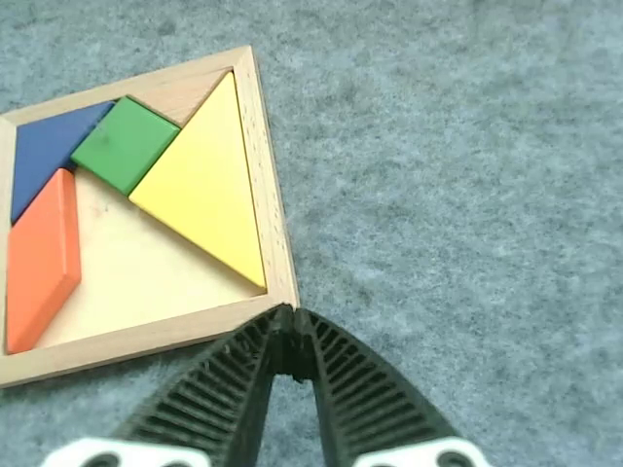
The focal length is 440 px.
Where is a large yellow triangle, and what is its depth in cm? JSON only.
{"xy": [209, 190], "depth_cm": 16.7}
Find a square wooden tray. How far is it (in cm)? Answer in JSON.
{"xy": [277, 242], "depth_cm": 15.7}
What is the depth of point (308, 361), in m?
0.111
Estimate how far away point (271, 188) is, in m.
0.164
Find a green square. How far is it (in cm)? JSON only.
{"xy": [126, 143], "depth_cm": 18.0}
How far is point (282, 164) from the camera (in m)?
0.177
